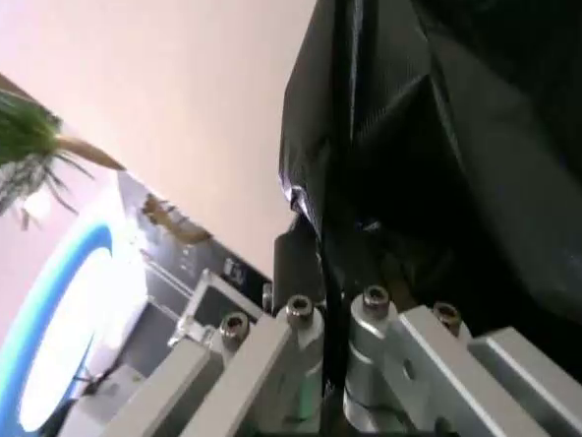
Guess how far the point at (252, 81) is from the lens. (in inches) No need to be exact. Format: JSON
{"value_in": 16}
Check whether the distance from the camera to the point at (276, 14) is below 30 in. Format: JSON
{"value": true}
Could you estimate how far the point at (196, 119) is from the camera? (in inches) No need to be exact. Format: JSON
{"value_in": 20}
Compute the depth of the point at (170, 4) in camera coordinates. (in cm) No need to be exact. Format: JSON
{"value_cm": 39}
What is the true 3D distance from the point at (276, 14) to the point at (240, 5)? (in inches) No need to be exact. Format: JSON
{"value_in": 2}
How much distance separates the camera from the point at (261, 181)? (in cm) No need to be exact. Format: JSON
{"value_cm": 53}
